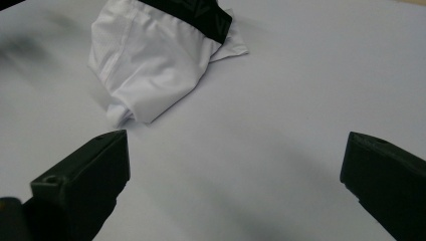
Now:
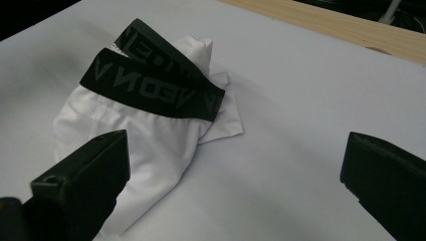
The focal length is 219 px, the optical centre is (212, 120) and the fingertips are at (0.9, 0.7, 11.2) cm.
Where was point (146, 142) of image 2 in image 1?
[169, 45]
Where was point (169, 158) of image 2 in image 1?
[188, 62]
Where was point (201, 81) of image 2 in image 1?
[214, 1]
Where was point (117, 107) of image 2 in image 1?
[147, 10]
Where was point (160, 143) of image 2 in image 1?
[182, 46]
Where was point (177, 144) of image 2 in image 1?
[194, 51]
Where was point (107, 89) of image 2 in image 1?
out of view
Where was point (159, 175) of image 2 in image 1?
[179, 77]
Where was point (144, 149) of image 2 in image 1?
[167, 52]
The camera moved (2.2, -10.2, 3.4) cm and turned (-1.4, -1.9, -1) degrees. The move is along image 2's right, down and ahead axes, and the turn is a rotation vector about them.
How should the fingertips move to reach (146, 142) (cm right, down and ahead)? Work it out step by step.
Same point in image 1: (169, 45)
Lens distortion: small
Corrected for the turn = (169, 45) rotated by (1.4, 1.9, 1) degrees = (178, 39)
Disparity in y = 39 − 142 = -103 px
Pixels from centre = 39 − 120 = -81 px
Depth = (focal length × move down − pixels from centre × move ahead) / disparity = (219 × (-10.2) − (-81) × 3.4) / (-103) = (-2233.8 − (-275.4)) / (-103) = -1958.4 / (-103) = 19.0 cm
Right of the camera = (x − centre x) × depth / focal length = (146 − 212) × 19.0 / 219 = -5.7 cm
Down from the camera = (y − centre y) × depth / focal length = (142 − 120) × 19.0 / 219 = 1.9 cm
From the fingertips = (right, down, depth) − fingertips = (-5.7, 1.9, 19.0) − (0.9, 0.7, 11.2) = (-6.6, 1.2, 7.8) cm
Would closing now pinch that exact spot? no
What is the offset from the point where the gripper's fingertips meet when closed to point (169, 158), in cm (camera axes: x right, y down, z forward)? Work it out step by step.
Same point in image 1: (188, 62)
Lens distortion: small
Corrected for the turn = (188, 62) rotated by (1.4, 1.9, 1) degrees = (196, 56)
Disparity in y = 56 − 158 = -102 px
Pixels from centre = 56 − 120 = -64 px
Depth = (focal length × move down − pixels from centre × move ahead) / disparity = (219 × (-10.2) − (-64) × 3.4) / (-102) = (-2233.8 − (-217.6)) / (-102) = -2016.2 / (-102) = 19.8 cm
Right of the camera = (x − centre x) × depth / focal length = (169 − 212) × 19.8 / 219 = -3.9 cm
Down from the camera = (y − centre y) × depth / focal length = (158 − 120) × 19.8 / 219 = 3.4 cm
From the fingertips = (right, down, depth) − fingertips = (-3.9, 3.4, 19.8) − (0.9, 0.7, 11.2) = (-4.8, 2.7, 8.6) cm
Would closing now pinch that exact spot? no
